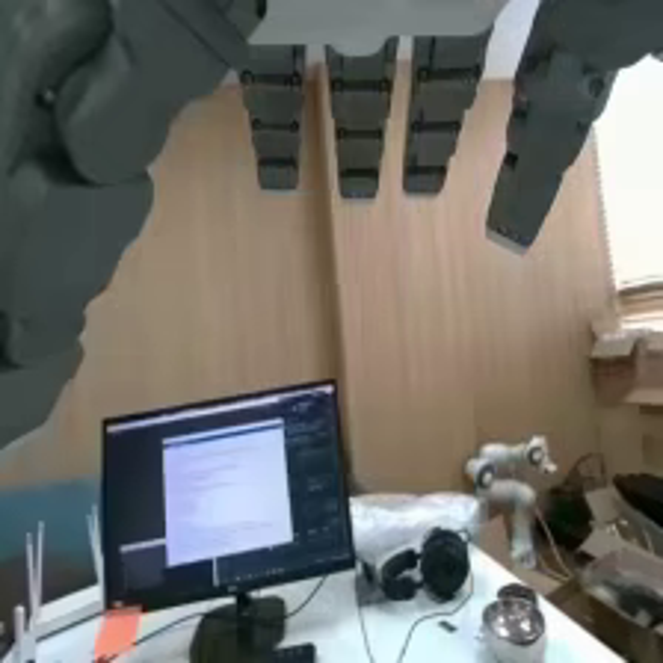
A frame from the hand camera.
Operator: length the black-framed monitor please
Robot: 0.541 m.
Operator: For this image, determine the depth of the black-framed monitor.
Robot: 0.911 m.
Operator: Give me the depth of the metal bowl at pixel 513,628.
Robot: 0.730 m.
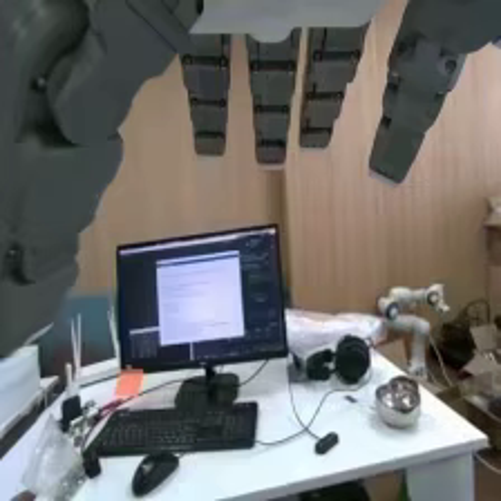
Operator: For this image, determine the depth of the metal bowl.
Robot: 0.779 m.
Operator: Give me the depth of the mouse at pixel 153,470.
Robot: 0.669 m.
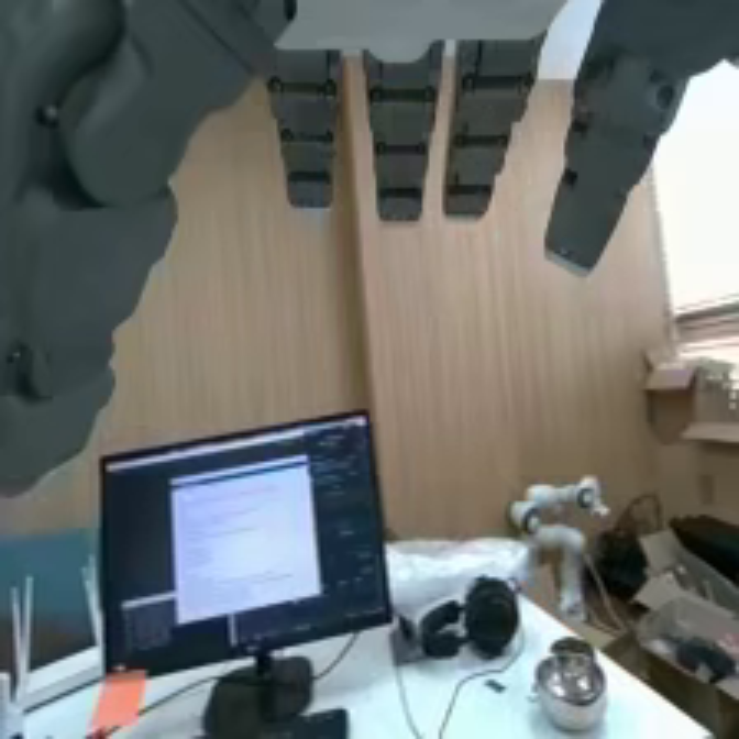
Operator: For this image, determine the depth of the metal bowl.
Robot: 0.723 m.
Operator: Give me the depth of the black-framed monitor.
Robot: 0.894 m.
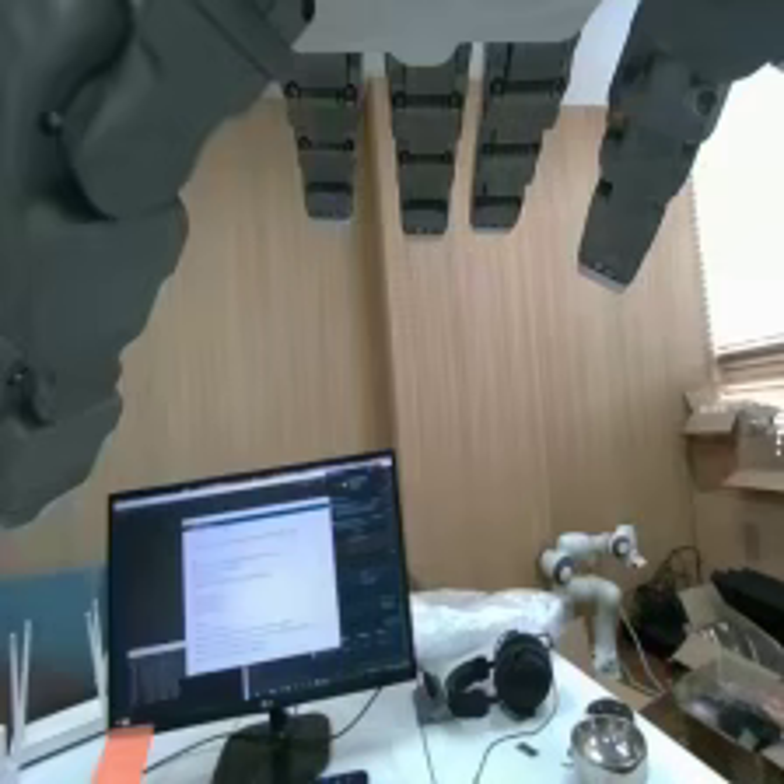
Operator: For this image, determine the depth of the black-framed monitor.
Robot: 0.882 m.
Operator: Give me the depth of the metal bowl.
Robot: 0.720 m.
